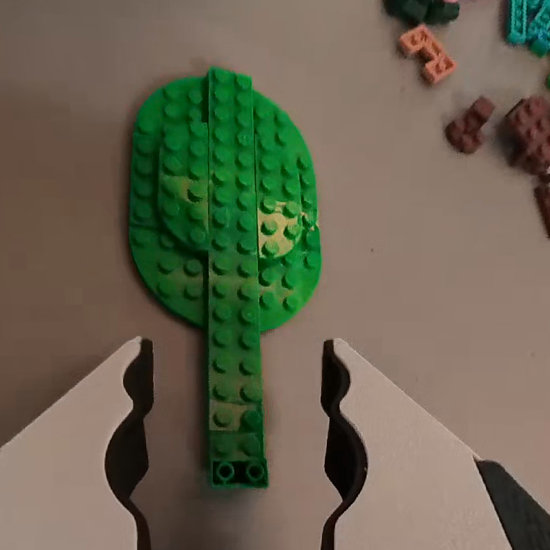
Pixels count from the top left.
Question: How much distance separates the camera from the green brick assembly @ (225, 195)? Report lengths in m.
Answer: Approximately 0.186 m.

Question: How much distance separates the camera from the spot at (521, 259)? Report lengths in m.
Answer: Approximately 0.235 m.

Question: How much distance separates the camera from the spot at (409, 227)? Report lengths in m.
Answer: Approximately 0.221 m.

Question: How much distance separates the camera from the spot at (273, 468)? Report lengths in m.
Answer: Approximately 0.156 m.

Question: How much distance separates the camera from the spot at (78, 361)? Report lengths in m.
Answer: Approximately 0.152 m.

Question: How much distance separates the camera from the spot at (489, 130)? Report lengths in m.
Answer: Approximately 0.264 m.

Question: From this vantage point, how far off is the spot at (291, 231)? Report lengths in m.
Answer: Approximately 0.190 m.

